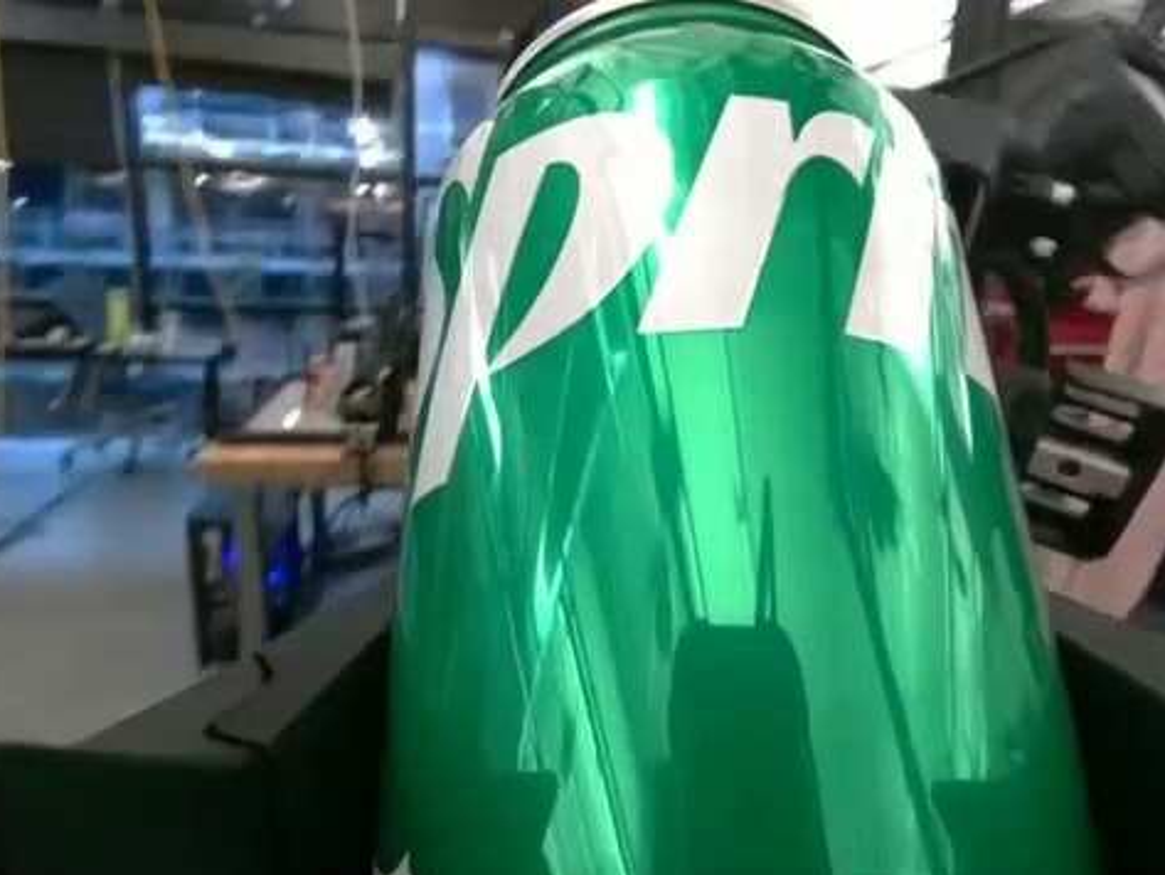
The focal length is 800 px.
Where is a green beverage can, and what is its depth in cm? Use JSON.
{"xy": [727, 693], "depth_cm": 6.3}
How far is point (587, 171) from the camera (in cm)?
8.1
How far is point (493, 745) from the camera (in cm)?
6.5
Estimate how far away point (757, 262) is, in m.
0.076
